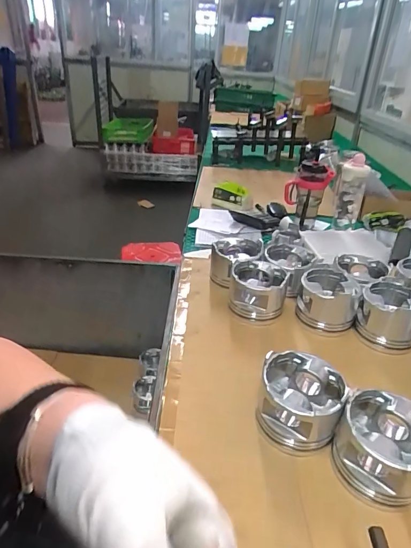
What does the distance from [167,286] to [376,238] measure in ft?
2.282

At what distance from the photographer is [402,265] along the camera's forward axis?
0.756 metres

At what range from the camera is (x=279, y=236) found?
102.9cm

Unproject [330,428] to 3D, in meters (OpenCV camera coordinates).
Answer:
(0.147, 0.182, 0.440)

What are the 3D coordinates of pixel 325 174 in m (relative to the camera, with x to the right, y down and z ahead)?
(0.380, -0.314, 1.185)

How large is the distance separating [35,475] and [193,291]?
542 mm

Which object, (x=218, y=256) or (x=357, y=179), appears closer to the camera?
(x=218, y=256)

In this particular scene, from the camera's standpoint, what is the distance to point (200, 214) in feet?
4.225

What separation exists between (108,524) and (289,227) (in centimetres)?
98.8

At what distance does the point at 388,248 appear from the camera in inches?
46.32

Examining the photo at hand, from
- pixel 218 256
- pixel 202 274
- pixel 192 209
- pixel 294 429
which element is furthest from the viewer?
pixel 192 209

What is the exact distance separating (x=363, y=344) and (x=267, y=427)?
0.875 feet

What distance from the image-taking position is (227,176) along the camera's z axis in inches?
69.66

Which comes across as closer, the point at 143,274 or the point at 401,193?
the point at 143,274

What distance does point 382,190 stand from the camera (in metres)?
1.290

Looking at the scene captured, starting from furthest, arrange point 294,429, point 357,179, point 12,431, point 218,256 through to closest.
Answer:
point 357,179
point 218,256
point 294,429
point 12,431

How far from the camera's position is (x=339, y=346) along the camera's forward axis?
64.2cm

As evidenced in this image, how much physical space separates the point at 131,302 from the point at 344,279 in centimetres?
78.6

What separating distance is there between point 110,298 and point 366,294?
34.85 inches

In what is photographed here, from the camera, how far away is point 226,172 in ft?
5.720

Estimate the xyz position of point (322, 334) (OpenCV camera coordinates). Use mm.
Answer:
(204, 106, 651)

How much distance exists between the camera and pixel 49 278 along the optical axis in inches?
50.48

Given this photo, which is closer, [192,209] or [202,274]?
[202,274]
